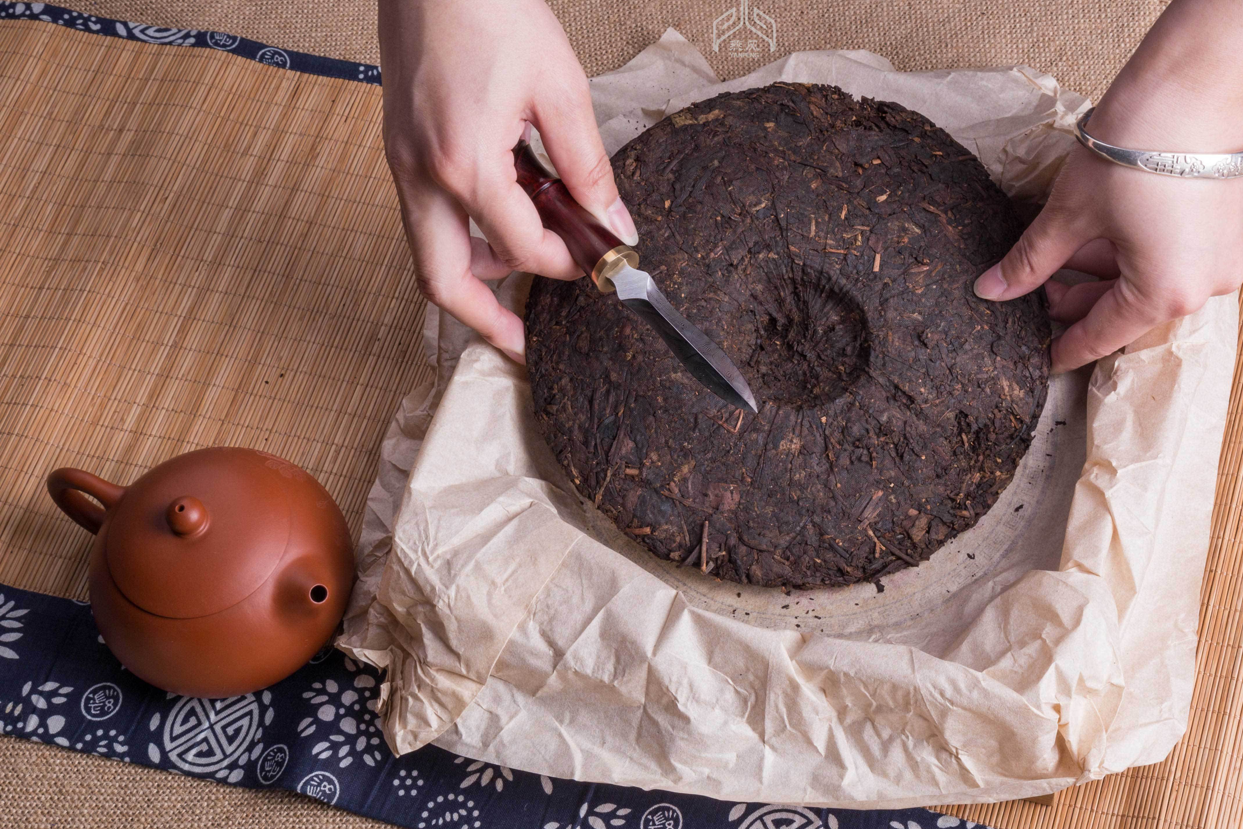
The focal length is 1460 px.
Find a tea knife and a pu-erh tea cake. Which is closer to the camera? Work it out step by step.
Tea knife: pixel (628, 281), depth ≈ 50.9 cm
Pu-erh tea cake: pixel (807, 337), depth ≈ 58.4 cm
Comparison: 50.9 < 58.4
Closer: tea knife
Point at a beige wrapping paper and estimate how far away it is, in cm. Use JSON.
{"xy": [841, 659], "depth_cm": 53.0}
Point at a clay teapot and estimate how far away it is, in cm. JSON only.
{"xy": [213, 569], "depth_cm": 53.3}
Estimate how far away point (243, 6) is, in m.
0.772
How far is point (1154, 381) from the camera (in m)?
0.590
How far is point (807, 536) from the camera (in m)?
0.558
